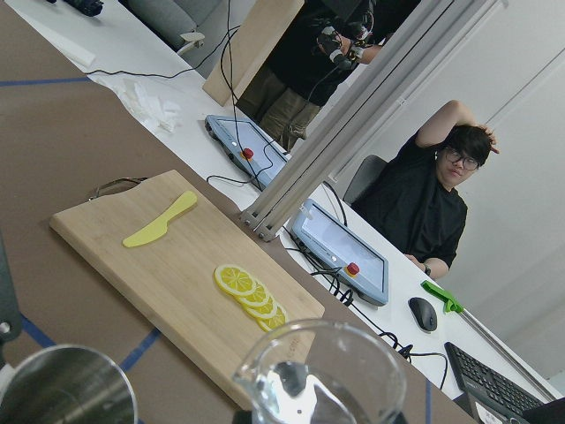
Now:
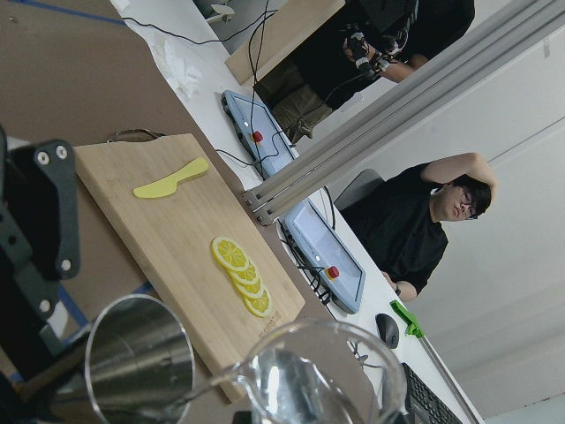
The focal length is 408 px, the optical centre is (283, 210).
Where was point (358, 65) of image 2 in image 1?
[333, 59]
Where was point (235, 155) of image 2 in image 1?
[229, 177]
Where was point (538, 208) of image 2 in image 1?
[553, 152]
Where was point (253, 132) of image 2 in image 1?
[243, 149]
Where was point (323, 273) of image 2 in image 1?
[343, 272]
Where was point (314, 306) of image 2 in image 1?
[336, 309]
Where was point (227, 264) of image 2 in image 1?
[233, 291]
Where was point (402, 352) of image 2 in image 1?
[443, 331]
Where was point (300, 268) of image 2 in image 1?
[315, 274]
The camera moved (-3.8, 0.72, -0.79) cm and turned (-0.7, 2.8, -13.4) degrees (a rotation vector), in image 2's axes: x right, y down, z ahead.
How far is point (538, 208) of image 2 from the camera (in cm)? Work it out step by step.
In image 1: (553, 152)
Lens distortion: small
Without the rotation = (553, 152) rotated by (0.7, -2.8, 13.4) degrees = (532, 209)
Shift in x = 532 - 538 = -6 px, too small to triangulate
Estimated depth ≈ 231.4 cm
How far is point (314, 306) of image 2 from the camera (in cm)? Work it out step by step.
In image 1: (336, 309)
Lens distortion: small
Without the rotation = (336, 309) rotated by (0.7, -2.8, 13.4) degrees = (292, 311)
Shift in x = 292 - 314 = -22 px
Pixels from centre = 292 - 283 = 9 px
Depth = (focal length × move right - pixels from centre × move ahead) / shift = (408 × (-3.8) - 9 × (-0.79)) / (-22) = (-1550.4 - (-7.11)) / (-22) = -1543.29 / (-22) = 70.1 cm
